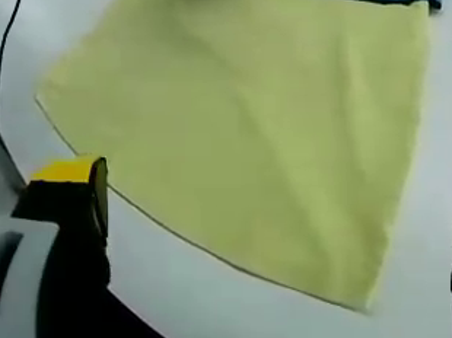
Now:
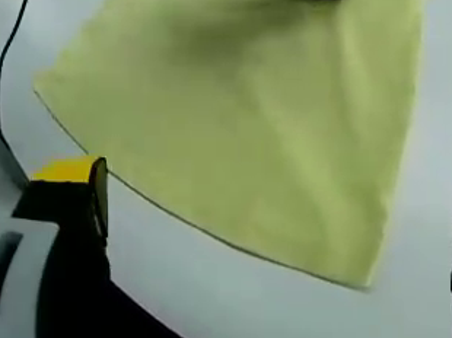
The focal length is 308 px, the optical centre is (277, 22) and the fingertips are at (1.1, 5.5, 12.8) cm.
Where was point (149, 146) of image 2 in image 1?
[148, 161]
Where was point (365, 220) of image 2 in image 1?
[365, 245]
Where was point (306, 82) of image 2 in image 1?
[308, 102]
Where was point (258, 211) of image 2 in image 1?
[256, 231]
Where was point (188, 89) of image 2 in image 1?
[187, 104]
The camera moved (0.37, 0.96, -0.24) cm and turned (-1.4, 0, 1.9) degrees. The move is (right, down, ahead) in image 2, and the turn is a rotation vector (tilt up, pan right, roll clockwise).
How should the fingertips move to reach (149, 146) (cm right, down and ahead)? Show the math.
In image 1: (148, 161)
Lens distortion: too large to triangulate
Depth ≈ 19.2 cm
Right of the camera ≈ -9.1 cm
Down from the camera ≈ 8.8 cm
Offset = (right, down, depth) - fingertips = (-9.1, 8.8, 19.2) - (1.1, 5.5, 12.8) = (-10.2, 3.3, 6.4) cm
Between the fingers? no
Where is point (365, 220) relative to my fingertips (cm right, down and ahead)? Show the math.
In image 1: (365, 245)
Lens distortion: too large to triangulate
Depth ≈ 13.3 cm
Right of the camera ≈ 4.6 cm
Down from the camera ≈ 10.4 cm
Offset = (right, down, depth) - fingertips = (4.6, 10.4, 13.3) - (1.1, 5.5, 12.8) = (3.5, 4.9, 0.5) cm
Between the fingers? no
